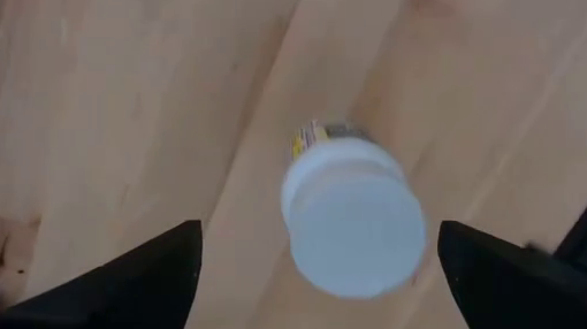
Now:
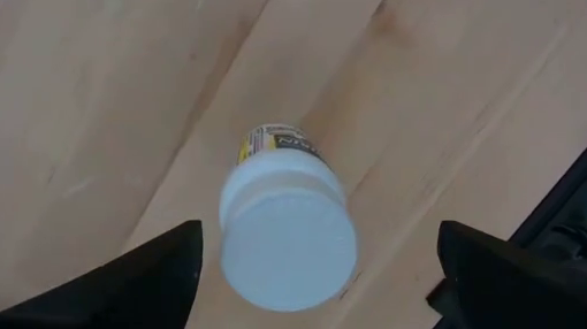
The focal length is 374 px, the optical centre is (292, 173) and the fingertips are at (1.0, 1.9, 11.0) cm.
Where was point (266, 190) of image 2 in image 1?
[322, 181]
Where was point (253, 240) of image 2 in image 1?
[321, 231]
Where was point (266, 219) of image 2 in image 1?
[329, 208]
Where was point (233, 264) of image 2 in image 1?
[302, 257]
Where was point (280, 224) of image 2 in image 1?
[343, 212]
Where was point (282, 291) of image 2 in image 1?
[356, 278]
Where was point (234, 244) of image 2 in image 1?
[303, 237]
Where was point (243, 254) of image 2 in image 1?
[313, 246]
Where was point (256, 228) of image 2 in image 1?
[321, 218]
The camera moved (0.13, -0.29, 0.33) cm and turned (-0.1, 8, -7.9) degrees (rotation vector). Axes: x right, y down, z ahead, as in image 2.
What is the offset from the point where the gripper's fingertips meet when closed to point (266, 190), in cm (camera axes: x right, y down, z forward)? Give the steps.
Same point in image 1: (322, 181)
Lens distortion: small
With the camera's turn undone = (322, 181) rotated by (0.1, -8, 7.9) degrees = (269, 181)
Parallax in y = 181 - 190 = -9 px, too small to triangulate
Depth ≈ 11.6 cm
Right of the camera = (x - centre x) * depth / focal length = (266 - 292) * 11.6 / 374 = -0.8 cm
Down from the camera = (y - centre y) * depth / focal length = (190 - 173) * 11.6 / 374 = 0.5 cm
Offset = (right, down, depth) - fingertips = (-0.8, 0.5, 11.6) - (1.0, 1.9, 11.0) = (-1.8, -1.4, 0.6) cm
Would the fingertips close on that exact spot? maybe
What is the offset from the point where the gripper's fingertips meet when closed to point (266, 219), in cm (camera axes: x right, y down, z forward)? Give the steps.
Same point in image 1: (329, 208)
Lens distortion: small
With the camera's turn undone = (329, 208) rotated by (0.1, -8, 7.9) degrees = (272, 208)
Parallax in y = 208 - 219 = -11 px
Pixels from centre = 208 - 173 = 35 px
Depth = (focal length * move down - pixels from centre * move ahead) / parallax = (374 * (-0.29) - 35 * 0.33) / (-11) = (-108.46 - 11.55) / (-11) = -120.01 / (-11) = 10.9 cm
Right of the camera = (x - centre x) * depth / focal length = (266 - 292) * 10.9 / 374 = -0.8 cm
Down from the camera = (y - centre y) * depth / focal length = (219 - 173) * 10.9 / 374 = 1.3 cm
Offset = (right, down, depth) - fingertips = (-0.8, 1.3, 10.9) - (1.0, 1.9, 11.0) = (-1.8, -0.6, -0.1) cm
Would the fingertips close on that exact spot? yes
